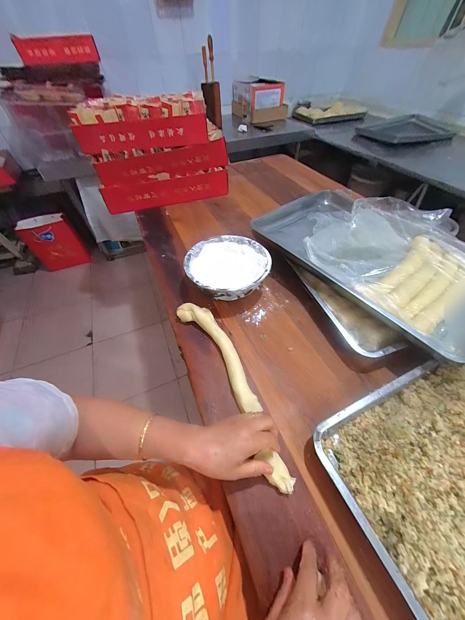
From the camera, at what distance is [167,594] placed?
0.23m

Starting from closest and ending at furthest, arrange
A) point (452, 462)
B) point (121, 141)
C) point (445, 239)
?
point (452, 462)
point (445, 239)
point (121, 141)

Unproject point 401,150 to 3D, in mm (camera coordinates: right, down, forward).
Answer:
(1077, -1018, 1377)

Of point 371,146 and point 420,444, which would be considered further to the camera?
point 371,146

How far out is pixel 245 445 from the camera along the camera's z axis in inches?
12.17

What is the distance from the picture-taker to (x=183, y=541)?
282mm

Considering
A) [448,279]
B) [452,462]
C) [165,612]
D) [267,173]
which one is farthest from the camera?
[267,173]

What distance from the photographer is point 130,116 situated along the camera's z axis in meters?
0.73

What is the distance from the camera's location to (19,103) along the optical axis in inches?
43.83

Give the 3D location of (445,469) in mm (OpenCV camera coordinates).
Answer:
(292, 218, 295)

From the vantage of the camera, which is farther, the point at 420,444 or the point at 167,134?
the point at 167,134

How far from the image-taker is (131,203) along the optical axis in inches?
36.49

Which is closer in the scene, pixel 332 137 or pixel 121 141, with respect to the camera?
pixel 121 141

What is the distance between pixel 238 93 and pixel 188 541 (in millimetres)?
2442

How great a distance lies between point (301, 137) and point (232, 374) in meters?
1.75

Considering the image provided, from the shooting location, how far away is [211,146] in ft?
2.88

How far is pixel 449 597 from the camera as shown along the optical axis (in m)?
0.25

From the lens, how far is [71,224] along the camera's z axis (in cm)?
127.4

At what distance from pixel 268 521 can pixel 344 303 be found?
44.9 centimetres

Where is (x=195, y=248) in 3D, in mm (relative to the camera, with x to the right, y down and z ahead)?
(-105, -175, 613)

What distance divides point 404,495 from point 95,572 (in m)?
0.37

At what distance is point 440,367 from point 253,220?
1.974ft

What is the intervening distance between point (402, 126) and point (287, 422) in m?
1.98
